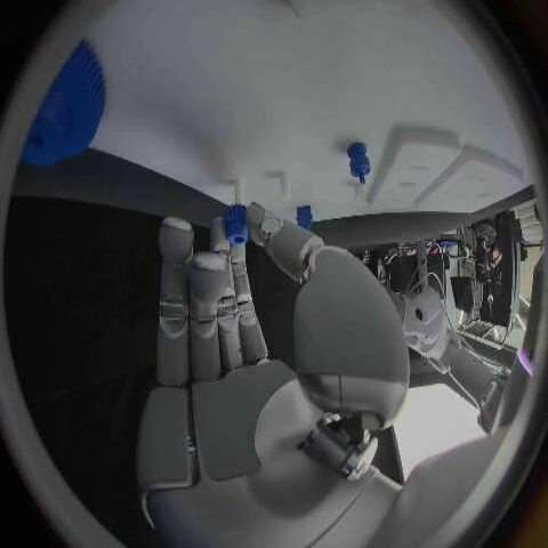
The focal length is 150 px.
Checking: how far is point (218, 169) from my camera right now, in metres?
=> 0.107 metres, roughly.
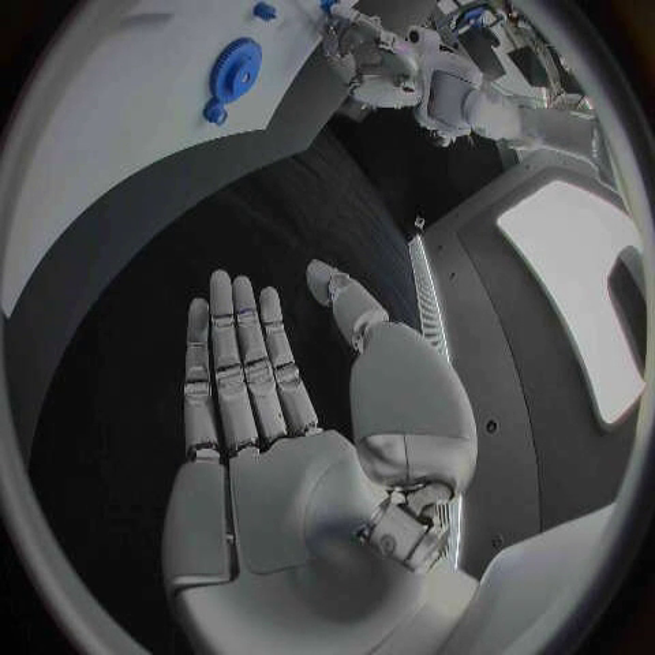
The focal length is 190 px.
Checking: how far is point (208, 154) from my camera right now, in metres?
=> 0.188 metres, roughly.
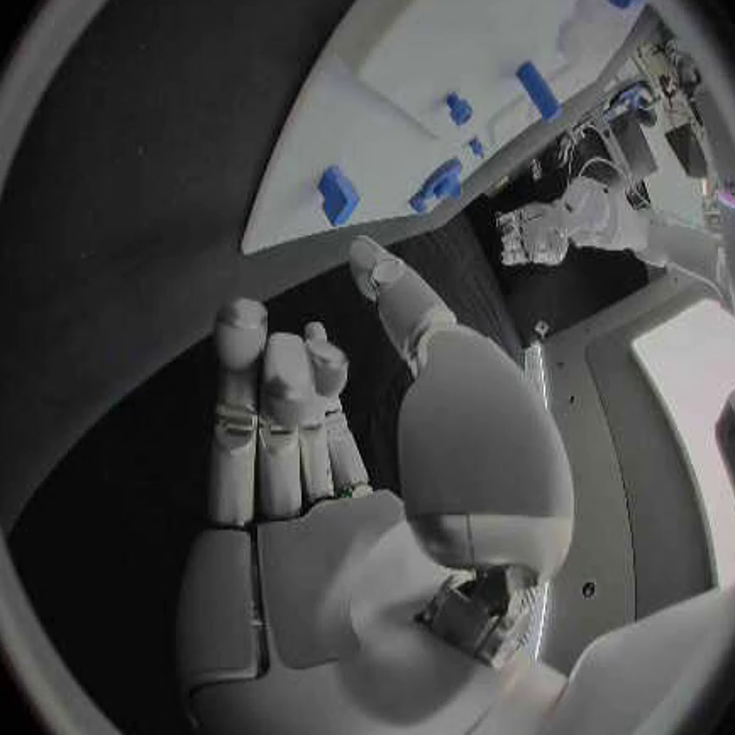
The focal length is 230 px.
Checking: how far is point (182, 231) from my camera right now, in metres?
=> 0.088 metres, roughly.
